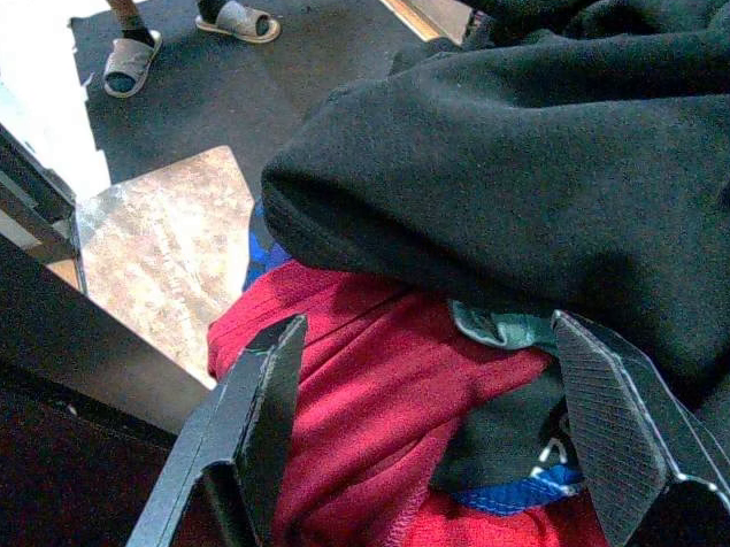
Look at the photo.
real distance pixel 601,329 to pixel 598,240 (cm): 2
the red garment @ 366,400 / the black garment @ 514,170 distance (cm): 8
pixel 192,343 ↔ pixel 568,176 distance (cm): 77
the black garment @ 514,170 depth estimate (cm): 11
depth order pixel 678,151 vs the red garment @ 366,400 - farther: red garment @ 366,400
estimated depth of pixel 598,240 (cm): 11
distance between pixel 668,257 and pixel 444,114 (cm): 6
